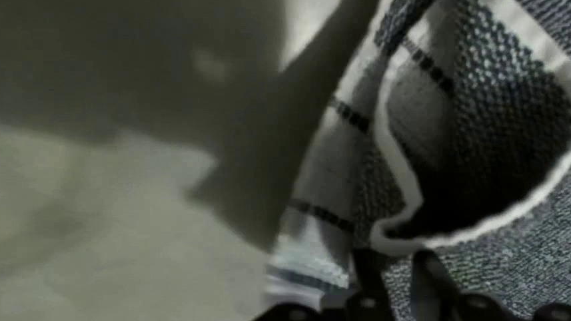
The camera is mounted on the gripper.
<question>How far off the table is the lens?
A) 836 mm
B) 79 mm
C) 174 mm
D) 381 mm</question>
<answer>C) 174 mm</answer>
